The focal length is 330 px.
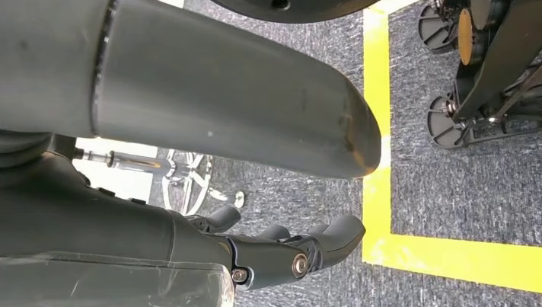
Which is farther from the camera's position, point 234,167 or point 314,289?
point 234,167

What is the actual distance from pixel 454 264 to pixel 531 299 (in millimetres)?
107

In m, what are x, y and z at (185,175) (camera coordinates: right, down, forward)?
(-0.298, 0.077, 1.148)

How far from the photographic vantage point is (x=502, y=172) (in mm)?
523

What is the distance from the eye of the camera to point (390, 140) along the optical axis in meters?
0.683

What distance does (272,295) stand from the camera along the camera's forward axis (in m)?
0.856

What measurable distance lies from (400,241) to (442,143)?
20.1 centimetres

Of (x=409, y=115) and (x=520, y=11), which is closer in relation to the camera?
(x=520, y=11)

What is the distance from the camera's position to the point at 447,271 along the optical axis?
55.8 cm

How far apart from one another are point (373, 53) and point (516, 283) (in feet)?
1.692

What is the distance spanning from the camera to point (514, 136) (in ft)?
1.698

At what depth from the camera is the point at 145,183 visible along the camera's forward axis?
5.110 feet

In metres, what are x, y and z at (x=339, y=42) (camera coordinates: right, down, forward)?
(0.176, -0.287, 0.838)

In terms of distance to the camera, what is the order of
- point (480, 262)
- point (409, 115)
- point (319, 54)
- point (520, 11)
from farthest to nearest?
point (319, 54)
point (409, 115)
point (480, 262)
point (520, 11)

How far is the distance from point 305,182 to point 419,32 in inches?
16.81

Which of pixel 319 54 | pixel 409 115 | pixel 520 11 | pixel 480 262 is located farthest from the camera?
pixel 319 54

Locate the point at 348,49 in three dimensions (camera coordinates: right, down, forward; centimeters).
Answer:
(19.3, -25.9, 81.1)

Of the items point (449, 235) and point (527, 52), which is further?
point (449, 235)

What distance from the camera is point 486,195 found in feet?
1.754

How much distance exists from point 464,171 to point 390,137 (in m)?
0.161

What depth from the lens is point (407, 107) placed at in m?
0.665

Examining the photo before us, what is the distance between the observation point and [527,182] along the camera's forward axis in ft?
1.629

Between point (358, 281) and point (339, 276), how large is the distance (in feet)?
0.161
